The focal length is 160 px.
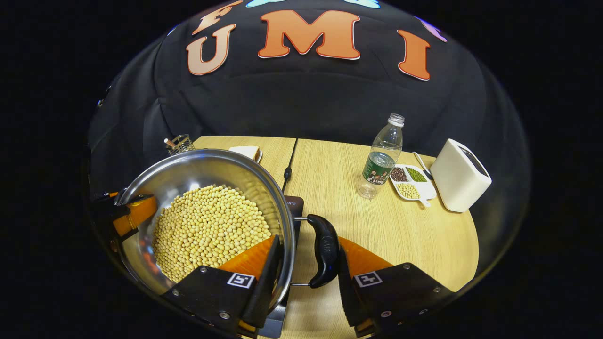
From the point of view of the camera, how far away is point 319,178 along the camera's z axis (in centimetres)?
39.1

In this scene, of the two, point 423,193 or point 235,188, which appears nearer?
point 235,188

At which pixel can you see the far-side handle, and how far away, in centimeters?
(323,249), 11.0 centimeters

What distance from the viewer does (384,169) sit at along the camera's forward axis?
26.3 cm

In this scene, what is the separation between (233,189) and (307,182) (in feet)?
0.651

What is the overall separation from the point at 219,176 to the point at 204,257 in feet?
0.462

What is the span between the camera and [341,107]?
0.489 meters

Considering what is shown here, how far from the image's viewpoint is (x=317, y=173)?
406mm

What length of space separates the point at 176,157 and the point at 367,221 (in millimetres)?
384

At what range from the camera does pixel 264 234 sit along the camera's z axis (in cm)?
17.6

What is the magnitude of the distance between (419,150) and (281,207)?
745 mm

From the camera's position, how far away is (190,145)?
405 millimetres

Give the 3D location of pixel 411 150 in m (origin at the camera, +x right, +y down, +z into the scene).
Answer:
(0.521, -0.122, 0.572)

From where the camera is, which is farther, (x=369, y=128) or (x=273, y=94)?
(x=369, y=128)

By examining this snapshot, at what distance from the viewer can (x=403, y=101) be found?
0.424 meters

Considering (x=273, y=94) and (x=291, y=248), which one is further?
(x=273, y=94)

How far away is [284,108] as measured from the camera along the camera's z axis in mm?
505

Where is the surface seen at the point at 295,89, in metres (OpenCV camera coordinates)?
(-0.025, -0.328, 0.445)
